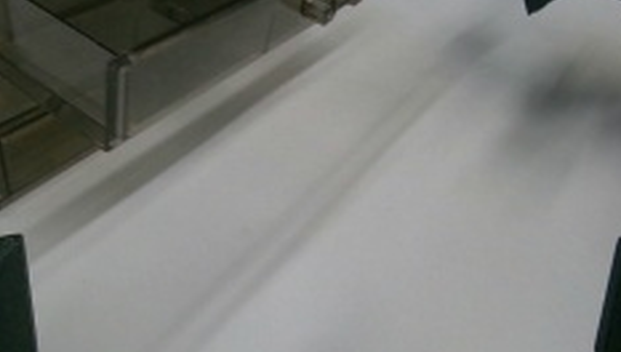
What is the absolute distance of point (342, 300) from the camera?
0.238 meters

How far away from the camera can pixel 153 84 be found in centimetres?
16.4

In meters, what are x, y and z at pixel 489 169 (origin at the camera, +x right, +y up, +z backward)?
(0.097, 0.003, -0.328)

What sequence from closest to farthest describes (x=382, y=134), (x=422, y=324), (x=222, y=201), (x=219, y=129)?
(x=422, y=324), (x=222, y=201), (x=219, y=129), (x=382, y=134)

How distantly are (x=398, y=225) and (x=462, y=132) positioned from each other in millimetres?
96

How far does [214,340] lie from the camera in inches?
8.28

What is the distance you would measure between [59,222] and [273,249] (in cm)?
9.0

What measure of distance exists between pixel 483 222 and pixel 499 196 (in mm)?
27

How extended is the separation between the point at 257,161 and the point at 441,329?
0.117m

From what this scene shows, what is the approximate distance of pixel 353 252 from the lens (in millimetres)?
259

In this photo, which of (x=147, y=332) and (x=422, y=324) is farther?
(x=422, y=324)

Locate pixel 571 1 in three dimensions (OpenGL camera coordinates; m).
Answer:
(0.222, 0.149, -0.525)

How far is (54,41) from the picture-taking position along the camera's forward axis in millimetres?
157

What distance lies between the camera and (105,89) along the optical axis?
153mm

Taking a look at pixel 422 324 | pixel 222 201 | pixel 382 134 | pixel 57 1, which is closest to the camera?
pixel 57 1

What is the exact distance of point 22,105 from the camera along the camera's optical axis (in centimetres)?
20.8

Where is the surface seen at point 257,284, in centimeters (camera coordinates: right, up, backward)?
(-2.2, -4.4, -23.3)

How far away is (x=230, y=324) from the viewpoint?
0.217m

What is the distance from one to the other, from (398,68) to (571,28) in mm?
189

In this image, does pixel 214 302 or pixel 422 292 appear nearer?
pixel 214 302

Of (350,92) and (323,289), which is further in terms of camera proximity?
(350,92)

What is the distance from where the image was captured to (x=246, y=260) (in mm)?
241

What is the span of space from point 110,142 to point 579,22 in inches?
17.63
